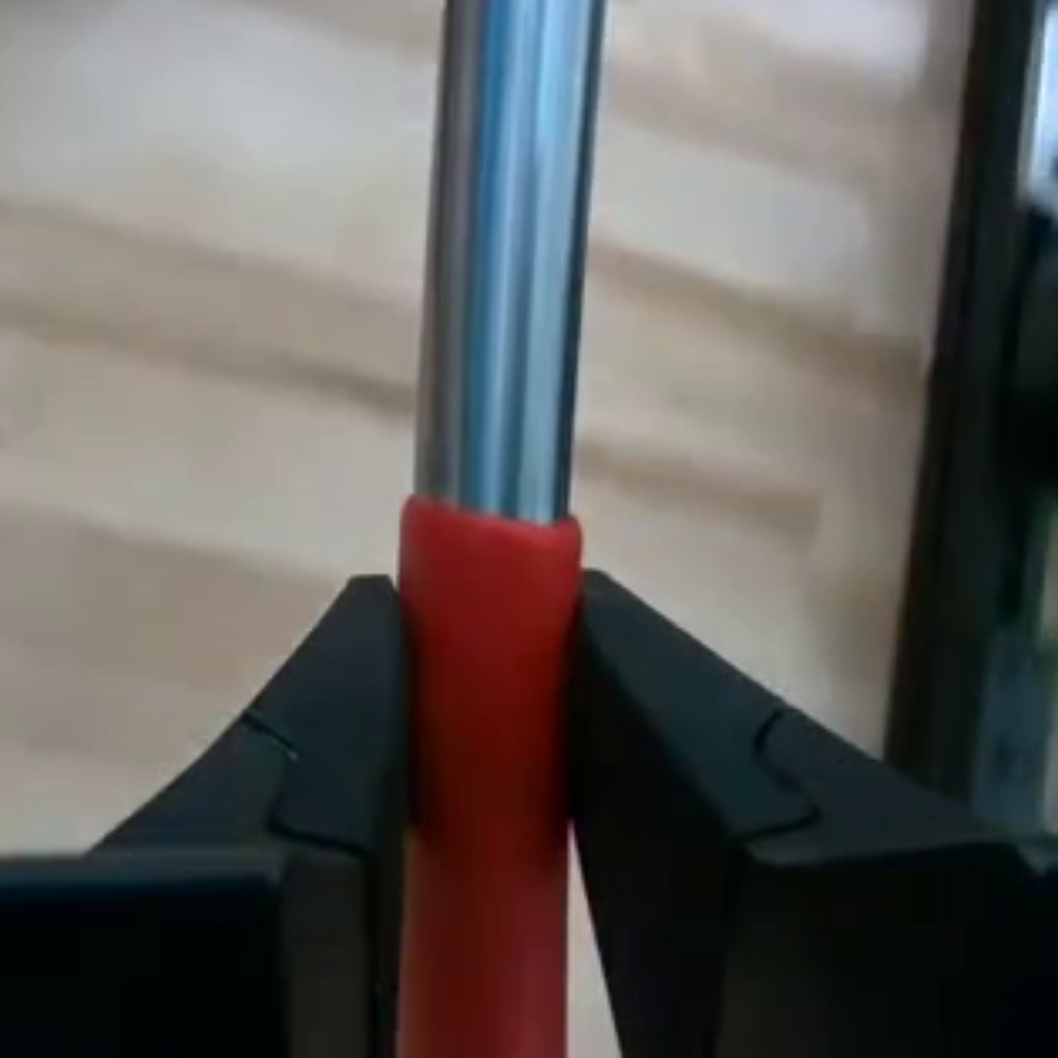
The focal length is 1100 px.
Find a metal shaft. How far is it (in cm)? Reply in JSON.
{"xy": [478, 458], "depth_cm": 9.3}
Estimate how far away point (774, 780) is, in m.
0.066
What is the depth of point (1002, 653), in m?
0.232
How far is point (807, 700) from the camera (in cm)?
24.3
